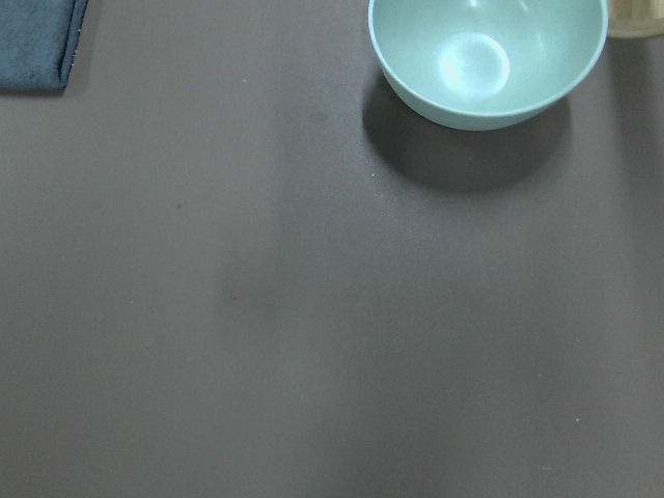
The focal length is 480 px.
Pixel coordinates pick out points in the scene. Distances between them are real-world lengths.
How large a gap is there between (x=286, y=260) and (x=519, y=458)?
0.179 m

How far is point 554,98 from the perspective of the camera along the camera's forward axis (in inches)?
10.15

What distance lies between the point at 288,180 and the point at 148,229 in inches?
3.98

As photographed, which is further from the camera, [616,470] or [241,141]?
[241,141]

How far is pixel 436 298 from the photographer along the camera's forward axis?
0.297 m

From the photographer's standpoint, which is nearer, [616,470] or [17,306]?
[616,470]

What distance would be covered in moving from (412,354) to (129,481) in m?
0.187

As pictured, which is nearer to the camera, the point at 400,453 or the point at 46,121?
the point at 400,453

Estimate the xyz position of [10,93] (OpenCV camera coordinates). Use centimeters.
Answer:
(-24.6, -11.7, 36.5)

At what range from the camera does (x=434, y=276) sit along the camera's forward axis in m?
0.300

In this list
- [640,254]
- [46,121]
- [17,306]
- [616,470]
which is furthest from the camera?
[46,121]

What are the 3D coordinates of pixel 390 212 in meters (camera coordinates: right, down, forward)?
(0.037, -0.023, 0.313)

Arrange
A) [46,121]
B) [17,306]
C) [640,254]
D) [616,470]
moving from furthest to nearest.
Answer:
[46,121] → [17,306] → [640,254] → [616,470]

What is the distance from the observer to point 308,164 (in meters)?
0.326

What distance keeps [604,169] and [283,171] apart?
20.8 centimetres

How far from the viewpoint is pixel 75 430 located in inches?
11.77

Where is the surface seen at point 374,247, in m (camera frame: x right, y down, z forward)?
(0.026, 0.000, 0.308)

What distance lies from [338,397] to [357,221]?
4.37 inches

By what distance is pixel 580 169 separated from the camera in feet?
1.007

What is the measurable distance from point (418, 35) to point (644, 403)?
265 millimetres

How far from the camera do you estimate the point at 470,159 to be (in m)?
0.316

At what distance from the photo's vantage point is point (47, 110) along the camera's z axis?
0.358m

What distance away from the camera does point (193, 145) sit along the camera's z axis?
1.111ft
